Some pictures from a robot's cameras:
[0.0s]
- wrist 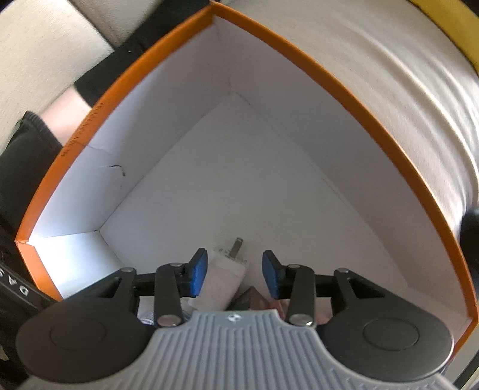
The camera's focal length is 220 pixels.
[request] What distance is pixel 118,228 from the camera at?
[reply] 23.0cm.
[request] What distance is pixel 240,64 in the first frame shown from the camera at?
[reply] 16.6cm.
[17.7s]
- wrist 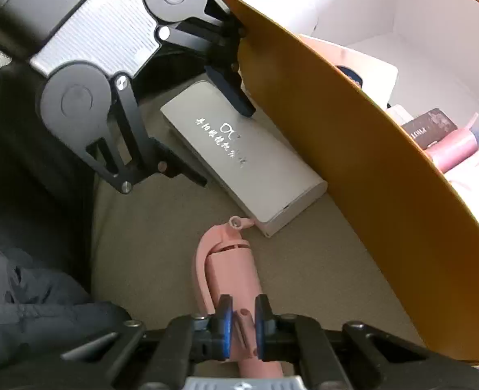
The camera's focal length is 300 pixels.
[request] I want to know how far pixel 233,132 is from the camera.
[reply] 25.2cm.
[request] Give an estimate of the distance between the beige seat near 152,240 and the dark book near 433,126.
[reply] 23.7cm.
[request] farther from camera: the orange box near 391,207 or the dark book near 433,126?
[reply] The dark book.
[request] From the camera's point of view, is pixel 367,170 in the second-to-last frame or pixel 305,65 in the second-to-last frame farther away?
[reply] Pixel 367,170 in the second-to-last frame.
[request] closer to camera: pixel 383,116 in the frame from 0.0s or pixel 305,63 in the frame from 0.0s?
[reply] Pixel 305,63 in the frame from 0.0s.
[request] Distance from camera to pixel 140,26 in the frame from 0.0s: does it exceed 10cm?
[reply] Yes.
